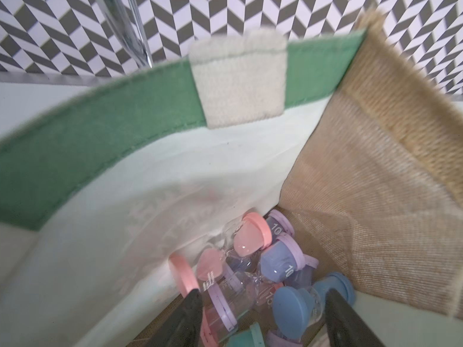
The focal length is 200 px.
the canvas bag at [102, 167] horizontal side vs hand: Left.
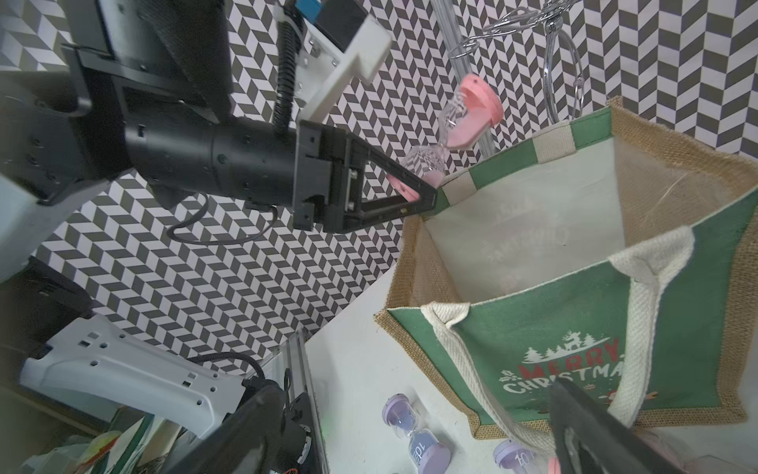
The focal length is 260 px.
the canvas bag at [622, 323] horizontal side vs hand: Right.
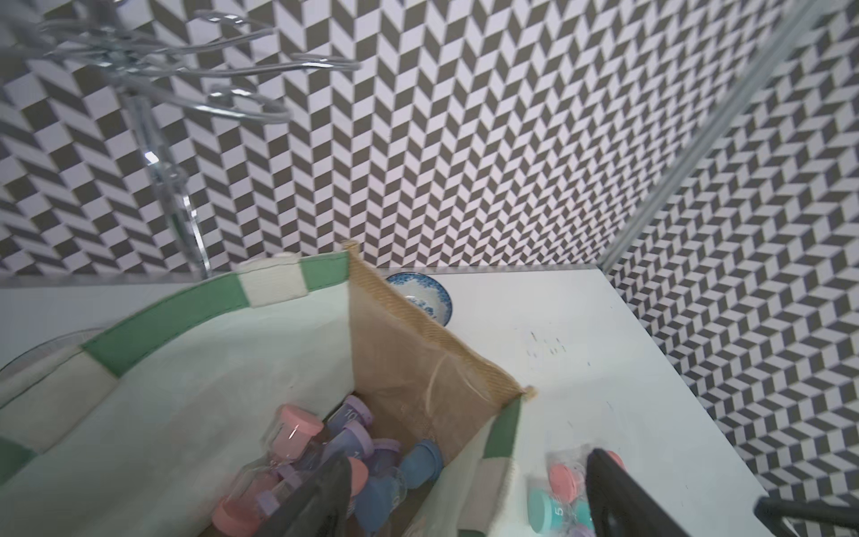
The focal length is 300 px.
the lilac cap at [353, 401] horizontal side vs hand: Left.
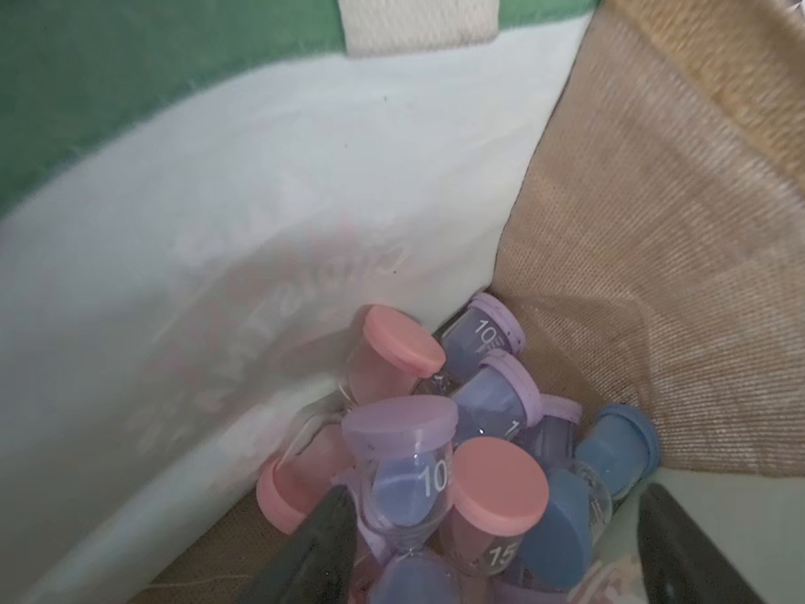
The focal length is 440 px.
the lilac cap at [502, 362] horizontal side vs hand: Right.
